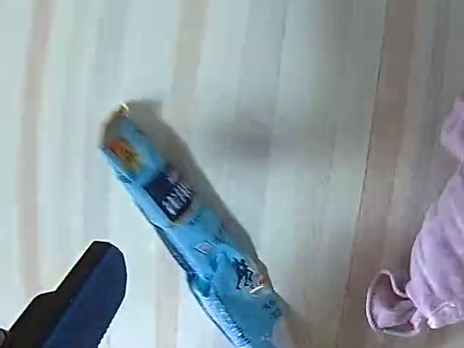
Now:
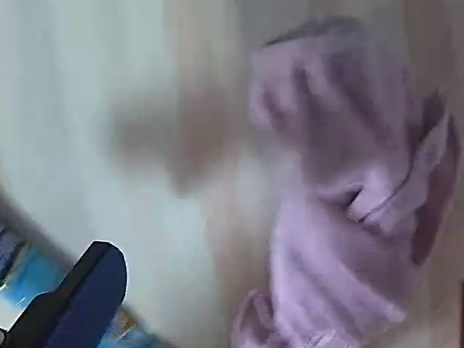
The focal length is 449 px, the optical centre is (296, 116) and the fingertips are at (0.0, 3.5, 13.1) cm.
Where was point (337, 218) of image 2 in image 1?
out of view
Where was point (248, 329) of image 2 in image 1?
[378, 296]
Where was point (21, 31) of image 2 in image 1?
[255, 19]
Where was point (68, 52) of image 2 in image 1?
[294, 50]
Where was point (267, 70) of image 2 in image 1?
out of view
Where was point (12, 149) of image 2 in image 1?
[205, 109]
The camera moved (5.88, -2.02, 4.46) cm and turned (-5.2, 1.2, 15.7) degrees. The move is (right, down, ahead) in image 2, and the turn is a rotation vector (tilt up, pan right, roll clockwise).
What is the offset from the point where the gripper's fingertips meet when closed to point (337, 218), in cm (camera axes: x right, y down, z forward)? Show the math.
Match in image 1: out of view, so can't triangulate
Depth ≈ 12.3 cm
Right of the camera = (x - centre x) · depth / focal length = (337 - 296) · 12.3 / 449 = 1.1 cm
Down from the camera = (y - centre y) · depth / focal length = (218 - 116) · 12.3 / 449 = 2.8 cm
Offset = (right, down, depth) - fingertips = (1.1, 2.8, 12.3) - (0.0, 3.5, 13.1) = (1.1, -0.7, -0.8) cm
Is that point where the fingertips would close? yes
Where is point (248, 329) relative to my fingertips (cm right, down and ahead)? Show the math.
Match in image 1: (378, 296)
Lens distortion: too large to triangulate
Depth ≈ 13.8 cm
Right of the camera ≈ -1.6 cm
Down from the camera ≈ 7.1 cm
Offset = (right, down, depth) - fingertips = (-1.6, 7.1, 13.8) - (0.0, 3.5, 13.1) = (-1.6, 3.6, 0.7) cm
Is that point where the fingertips would close? no
